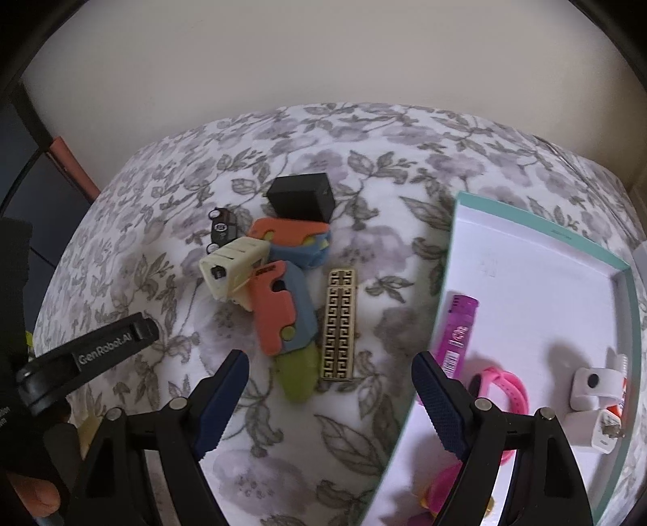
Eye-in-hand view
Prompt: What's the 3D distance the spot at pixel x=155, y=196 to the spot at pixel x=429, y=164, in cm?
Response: 42.3 cm.

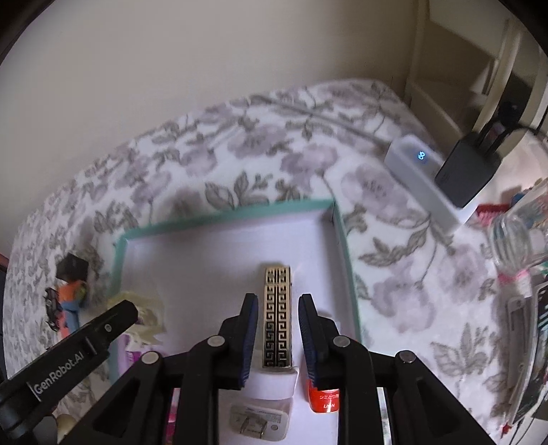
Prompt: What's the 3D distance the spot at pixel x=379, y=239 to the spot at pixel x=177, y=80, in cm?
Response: 39.1 cm.

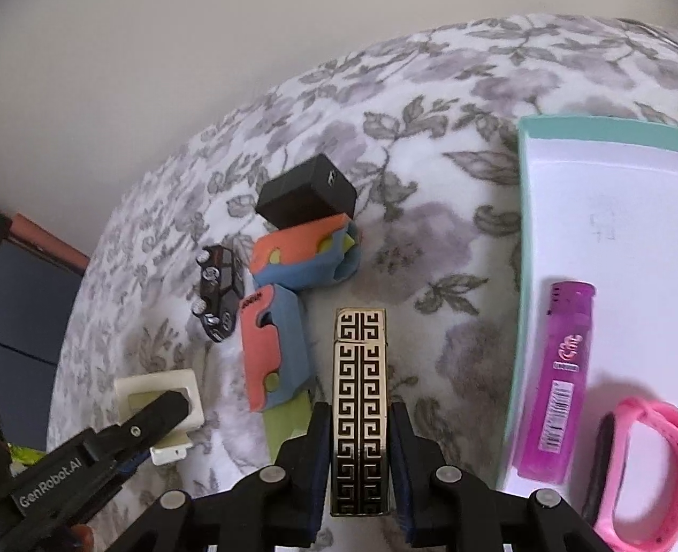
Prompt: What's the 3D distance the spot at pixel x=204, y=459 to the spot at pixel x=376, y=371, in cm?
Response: 15.5 cm.

